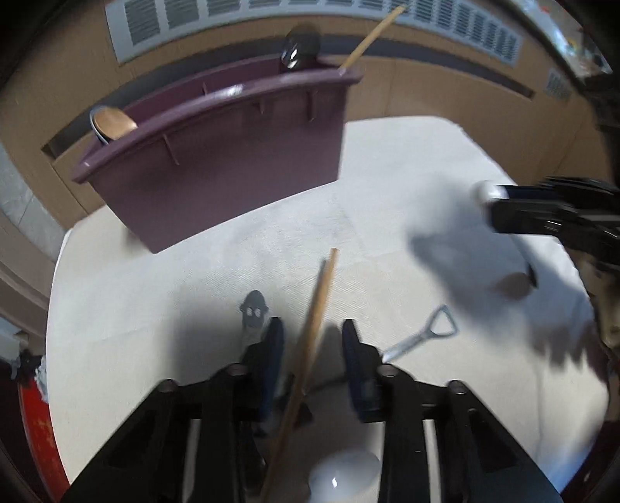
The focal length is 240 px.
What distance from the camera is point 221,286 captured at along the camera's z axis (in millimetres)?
157

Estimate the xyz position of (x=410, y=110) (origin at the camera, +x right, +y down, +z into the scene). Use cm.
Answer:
(14.8, -22.4, 27.8)

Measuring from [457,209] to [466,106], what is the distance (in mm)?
275

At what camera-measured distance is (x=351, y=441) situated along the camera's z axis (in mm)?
106

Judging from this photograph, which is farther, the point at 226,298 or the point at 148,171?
the point at 226,298

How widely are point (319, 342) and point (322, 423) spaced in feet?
0.164

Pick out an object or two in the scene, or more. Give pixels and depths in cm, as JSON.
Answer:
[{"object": "wooden handle", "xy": [316, 313], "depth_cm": 14.2}]

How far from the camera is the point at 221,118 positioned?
0.371 ft

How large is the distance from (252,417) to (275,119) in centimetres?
15.8

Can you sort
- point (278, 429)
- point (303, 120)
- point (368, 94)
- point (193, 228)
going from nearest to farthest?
point (278, 429) → point (303, 120) → point (193, 228) → point (368, 94)

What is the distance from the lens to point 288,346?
13.7 cm

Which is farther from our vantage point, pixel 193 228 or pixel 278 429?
pixel 193 228

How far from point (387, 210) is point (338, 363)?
0.127 m

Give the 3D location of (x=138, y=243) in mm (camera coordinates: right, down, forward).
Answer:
(-158, -17, 177)

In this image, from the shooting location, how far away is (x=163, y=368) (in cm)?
12.6

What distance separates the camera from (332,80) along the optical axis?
0.373 ft

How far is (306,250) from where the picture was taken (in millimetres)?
171

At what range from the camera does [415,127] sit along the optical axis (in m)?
0.267
